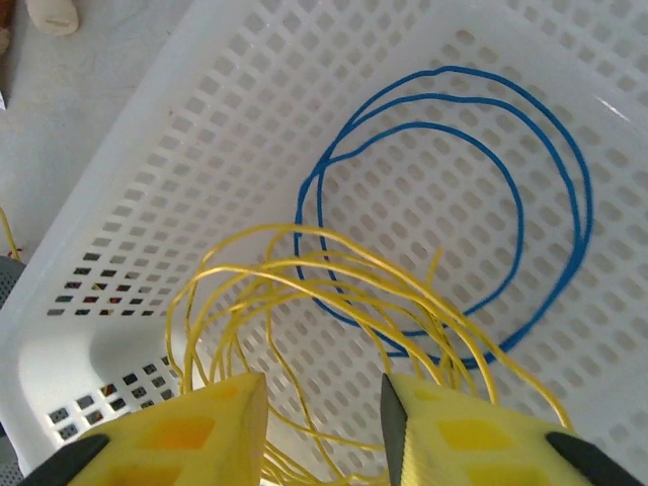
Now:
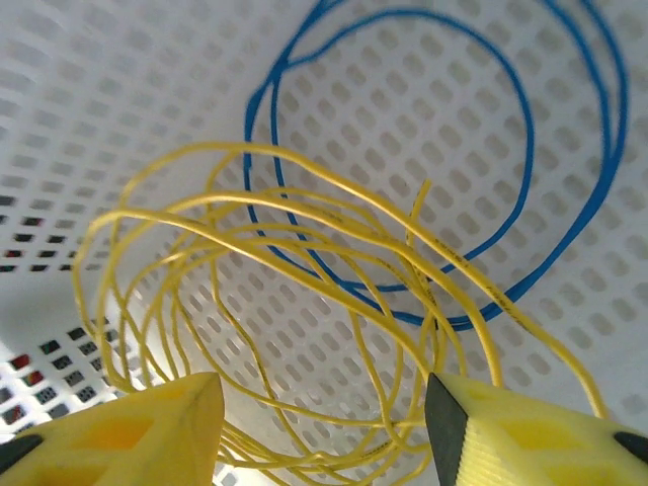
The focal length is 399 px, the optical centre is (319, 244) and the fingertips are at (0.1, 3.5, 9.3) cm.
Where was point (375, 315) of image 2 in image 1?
[402, 356]
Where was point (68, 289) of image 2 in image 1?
[145, 331]
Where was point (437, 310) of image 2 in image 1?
[452, 352]
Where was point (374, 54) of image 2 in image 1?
[398, 151]
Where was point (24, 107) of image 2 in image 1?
[146, 194]
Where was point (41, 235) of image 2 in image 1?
[135, 286]
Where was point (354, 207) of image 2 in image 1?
[383, 268]
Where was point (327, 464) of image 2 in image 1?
out of view
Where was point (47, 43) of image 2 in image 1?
[169, 152]
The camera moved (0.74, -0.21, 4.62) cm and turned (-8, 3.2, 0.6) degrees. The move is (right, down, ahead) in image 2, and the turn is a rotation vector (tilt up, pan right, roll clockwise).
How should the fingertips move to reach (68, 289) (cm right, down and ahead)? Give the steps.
Same point in image 1: (145, 331)
Lens distortion: small
Without the rotation = (145, 331) rotated by (8, -3.2, -0.6) degrees = (122, 277)
Parallax in x = 122 - 68 = 54 px
Pixels from centre = 122 - 319 = -197 px
Depth = (focal length * move right - pixels from centre * move ahead) / parallax = (399 * 0.74 - (-197) * 4.62) / 54 = (295.26 - (-910.14)) / 54 = 1205.4 / 54 = 22.3 cm
Right of the camera = (x - centre x) * depth / focal length = (68 - 319) * 22.3 / 399 = -14.0 cm
Down from the camera = (y - centre y) * depth / focal length = (289 - 244) * 22.3 / 399 = 2.5 cm
From the fingertips = (right, down, depth) - fingertips = (-14.0, 2.5, 22.3) - (0.1, 3.5, 9.3) = (-14.1, -1.0, 13.0) cm
Would closing now pinch that exact spot? no
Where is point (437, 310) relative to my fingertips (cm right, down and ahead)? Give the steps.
Same point in image 1: (452, 352)
Lens distortion: small
Without the rotation = (452, 352) rotated by (8, -3.2, -0.6) degrees = (425, 292)
Parallax in y = 292 - 310 = -18 px
Pixels from centre = 292 - 244 = 48 px
Depth = (focal length * move down - pixels from centre * move ahead) / parallax = (399 * (-0.21) - 48 * 4.62) / (-18) = (-83.79 - 221.76) / (-18) = -305.55 / (-18) = 17.0 cm
Right of the camera = (x - centre x) * depth / focal length = (437 - 319) * 17.0 / 399 = 5.0 cm
Down from the camera = (y - centre y) * depth / focal length = (310 - 244) * 17.0 / 399 = 2.8 cm
From the fingertips = (right, down, depth) - fingertips = (5.0, 2.8, 17.0) - (0.1, 3.5, 9.3) = (4.9, -0.7, 7.7) cm
Would closing now pinch that exact spot? no
